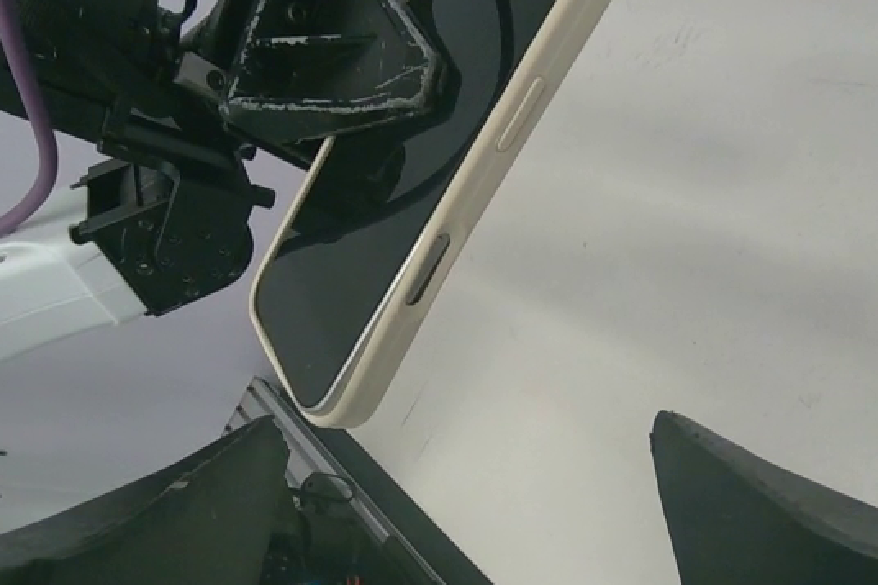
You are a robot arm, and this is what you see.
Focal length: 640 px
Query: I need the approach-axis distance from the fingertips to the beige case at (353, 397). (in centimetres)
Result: 1.2
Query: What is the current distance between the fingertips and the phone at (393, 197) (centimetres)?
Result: 6.2
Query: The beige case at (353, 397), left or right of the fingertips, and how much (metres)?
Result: 0.029 to the left
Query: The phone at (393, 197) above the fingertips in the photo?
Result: yes
